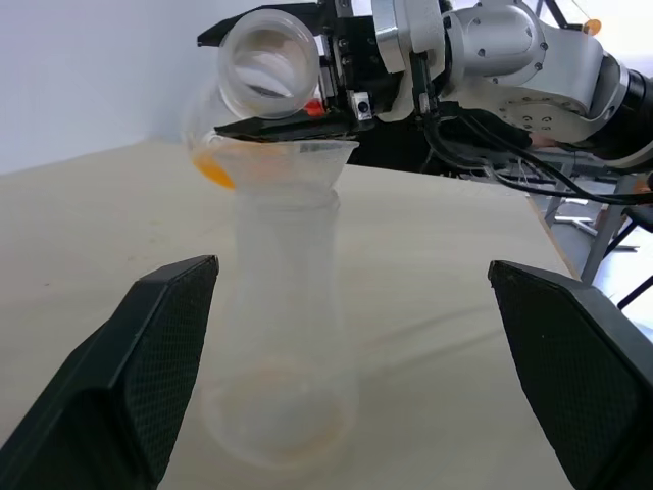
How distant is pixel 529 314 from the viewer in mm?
84

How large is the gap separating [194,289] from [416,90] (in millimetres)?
157

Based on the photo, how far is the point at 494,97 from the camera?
0.248 m

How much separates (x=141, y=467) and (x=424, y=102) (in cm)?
18.4

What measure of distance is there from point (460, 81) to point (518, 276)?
0.597 feet

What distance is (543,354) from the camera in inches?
3.08

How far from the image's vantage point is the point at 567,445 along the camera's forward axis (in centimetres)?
7.0

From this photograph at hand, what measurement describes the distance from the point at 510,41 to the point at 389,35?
0.266 feet

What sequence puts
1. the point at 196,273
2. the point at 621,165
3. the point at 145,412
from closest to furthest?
the point at 145,412 → the point at 196,273 → the point at 621,165

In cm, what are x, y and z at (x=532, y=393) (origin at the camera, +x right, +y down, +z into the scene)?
(4.2, 3.0, 8.2)

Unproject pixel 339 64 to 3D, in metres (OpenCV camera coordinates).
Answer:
(0.007, -0.099, 0.218)

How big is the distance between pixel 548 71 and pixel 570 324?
0.719ft

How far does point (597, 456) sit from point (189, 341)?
0.074m

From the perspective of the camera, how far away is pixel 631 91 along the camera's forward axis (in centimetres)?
25.1

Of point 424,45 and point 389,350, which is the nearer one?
point 424,45

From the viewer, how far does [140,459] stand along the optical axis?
0.063 metres

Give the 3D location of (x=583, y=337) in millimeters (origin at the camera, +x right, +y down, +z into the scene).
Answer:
(43, 15, 67)

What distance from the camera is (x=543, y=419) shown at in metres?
0.078

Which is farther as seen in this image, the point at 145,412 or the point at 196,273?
the point at 196,273

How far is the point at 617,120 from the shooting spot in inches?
10.06

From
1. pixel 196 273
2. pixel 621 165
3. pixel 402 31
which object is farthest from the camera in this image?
pixel 621 165

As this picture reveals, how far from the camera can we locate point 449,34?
214 millimetres

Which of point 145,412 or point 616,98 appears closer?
point 145,412
